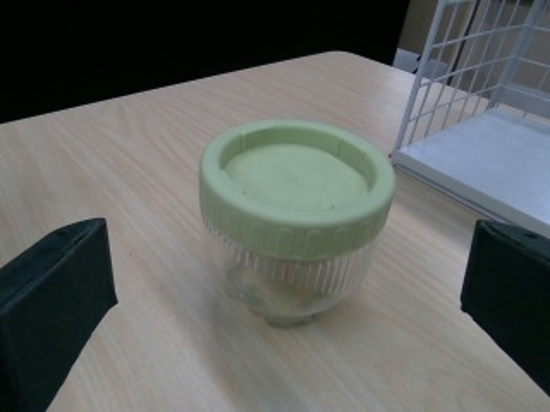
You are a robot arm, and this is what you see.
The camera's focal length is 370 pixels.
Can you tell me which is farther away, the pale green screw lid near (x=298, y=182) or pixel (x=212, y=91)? pixel (x=212, y=91)
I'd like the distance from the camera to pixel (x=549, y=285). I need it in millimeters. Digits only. 70
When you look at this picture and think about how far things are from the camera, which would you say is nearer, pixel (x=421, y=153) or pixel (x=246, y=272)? pixel (x=246, y=272)
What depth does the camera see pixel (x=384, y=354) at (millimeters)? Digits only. 173
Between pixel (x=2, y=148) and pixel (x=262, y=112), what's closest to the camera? pixel (x=2, y=148)
